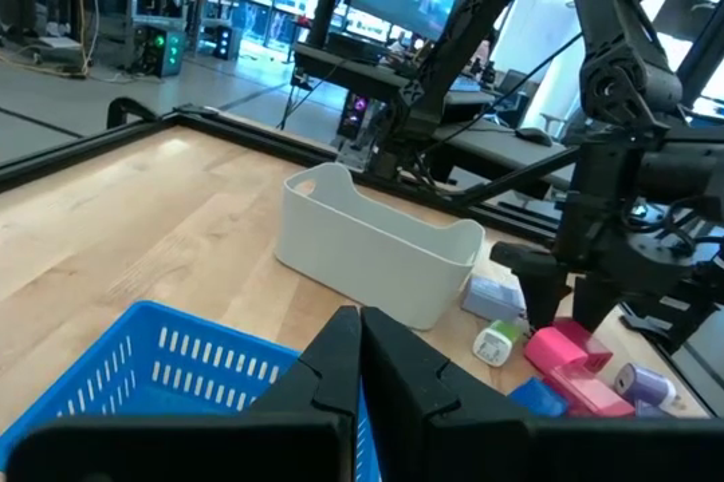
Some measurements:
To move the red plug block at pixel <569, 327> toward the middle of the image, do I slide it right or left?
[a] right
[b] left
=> [b]
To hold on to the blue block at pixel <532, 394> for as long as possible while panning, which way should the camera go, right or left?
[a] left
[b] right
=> [b]
